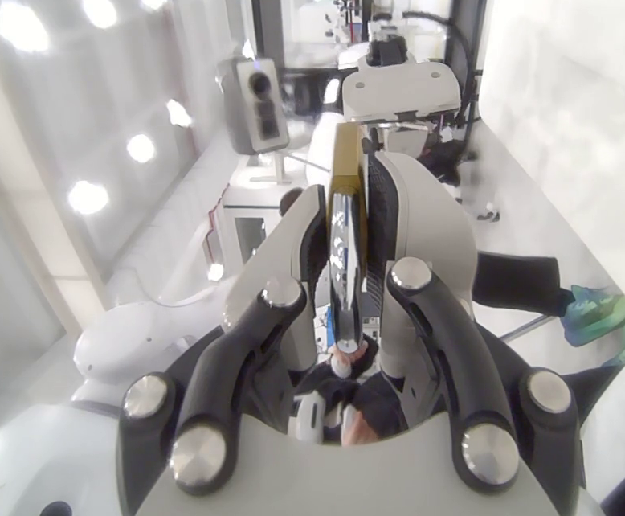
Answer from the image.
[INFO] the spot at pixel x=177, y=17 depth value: 4.4 m
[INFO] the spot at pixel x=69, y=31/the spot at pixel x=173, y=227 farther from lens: the spot at pixel x=173, y=227
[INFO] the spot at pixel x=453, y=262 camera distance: 0.1 m
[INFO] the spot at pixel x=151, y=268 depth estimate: 4.8 m
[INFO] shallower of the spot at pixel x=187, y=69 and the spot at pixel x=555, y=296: the spot at pixel x=555, y=296
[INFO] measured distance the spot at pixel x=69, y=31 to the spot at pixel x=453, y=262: 4.7 m
